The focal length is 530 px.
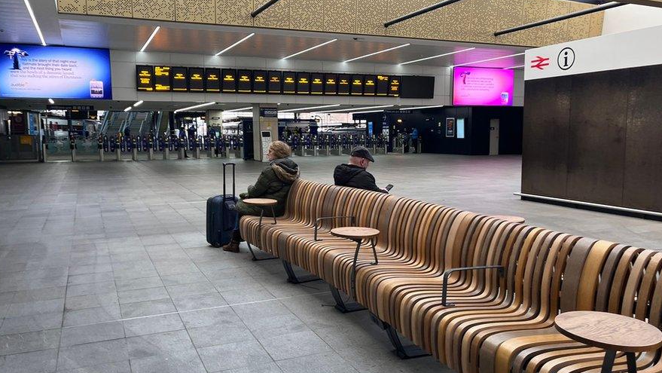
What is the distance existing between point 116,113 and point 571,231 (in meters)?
38.1

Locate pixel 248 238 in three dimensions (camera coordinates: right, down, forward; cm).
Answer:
(-95, 60, 608)

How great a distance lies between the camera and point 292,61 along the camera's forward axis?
2129cm

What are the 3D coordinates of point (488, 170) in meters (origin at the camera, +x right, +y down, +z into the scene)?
(5.55, -0.56, 18.55)

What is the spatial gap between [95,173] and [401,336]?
16234 mm

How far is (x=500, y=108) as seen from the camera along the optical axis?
28892mm

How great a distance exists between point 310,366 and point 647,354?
6.01ft

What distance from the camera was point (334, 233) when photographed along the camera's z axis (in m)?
4.12

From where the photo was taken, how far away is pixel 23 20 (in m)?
12.6

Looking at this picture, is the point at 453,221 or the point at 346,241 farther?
the point at 346,241

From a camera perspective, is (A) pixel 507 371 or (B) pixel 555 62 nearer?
(A) pixel 507 371

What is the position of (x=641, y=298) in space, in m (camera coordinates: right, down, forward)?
(1.40, 0.51, 2.37)

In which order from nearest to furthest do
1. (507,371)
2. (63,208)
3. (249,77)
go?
(507,371) → (63,208) → (249,77)

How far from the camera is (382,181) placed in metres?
14.5

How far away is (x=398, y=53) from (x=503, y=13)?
4649 millimetres

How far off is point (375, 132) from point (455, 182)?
25.3 metres

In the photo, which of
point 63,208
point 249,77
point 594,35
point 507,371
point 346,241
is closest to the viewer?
point 507,371

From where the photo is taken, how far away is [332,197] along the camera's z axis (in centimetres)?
544

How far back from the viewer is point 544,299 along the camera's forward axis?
283 centimetres

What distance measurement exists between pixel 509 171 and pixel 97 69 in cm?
1470

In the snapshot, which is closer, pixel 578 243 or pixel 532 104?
pixel 578 243

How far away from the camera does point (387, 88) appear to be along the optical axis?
23021 mm

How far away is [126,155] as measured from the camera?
2923 cm
